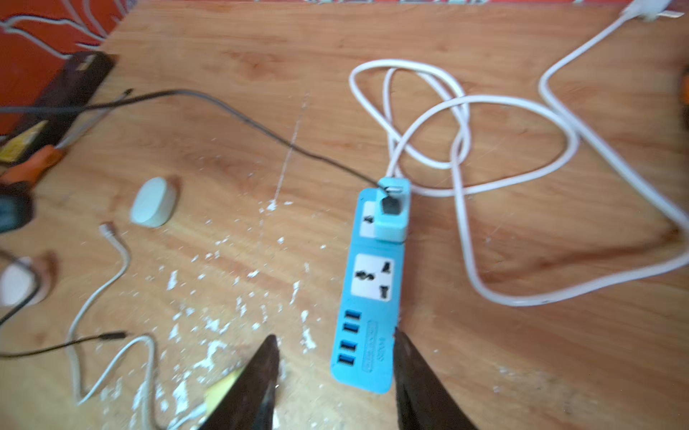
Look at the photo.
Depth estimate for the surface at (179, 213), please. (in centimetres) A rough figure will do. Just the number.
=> 32
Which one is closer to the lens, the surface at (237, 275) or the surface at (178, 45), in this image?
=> surface at (237, 275)
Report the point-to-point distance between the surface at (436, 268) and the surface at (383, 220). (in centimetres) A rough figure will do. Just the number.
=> 8
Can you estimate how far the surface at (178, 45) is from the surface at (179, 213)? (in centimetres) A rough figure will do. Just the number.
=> 36
